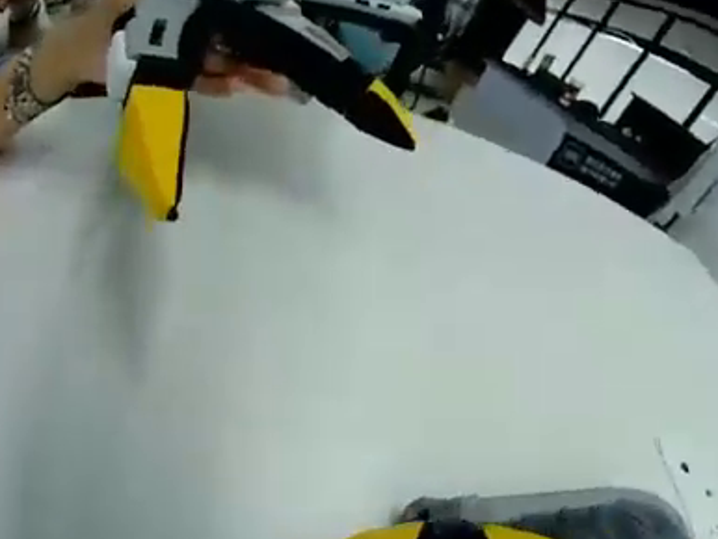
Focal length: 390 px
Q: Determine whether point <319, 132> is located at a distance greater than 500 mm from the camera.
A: nope
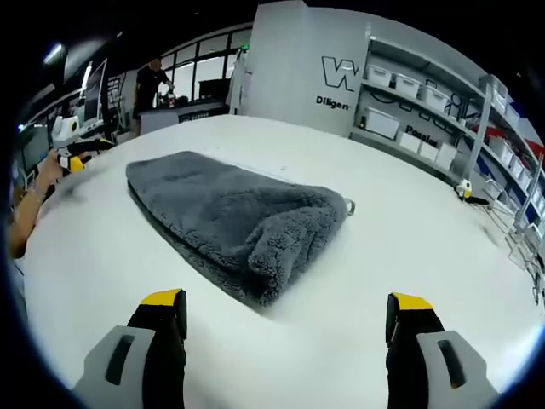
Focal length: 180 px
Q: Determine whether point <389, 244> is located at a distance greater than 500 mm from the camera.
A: nope
